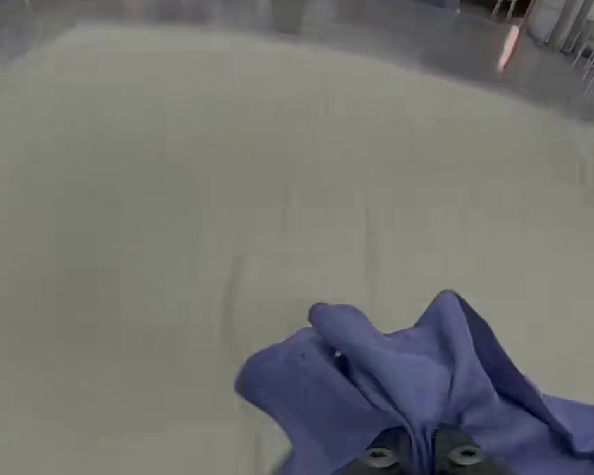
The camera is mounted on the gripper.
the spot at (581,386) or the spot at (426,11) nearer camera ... the spot at (581,386)
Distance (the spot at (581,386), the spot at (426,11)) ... 5644 millimetres
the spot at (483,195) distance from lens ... 648 millimetres
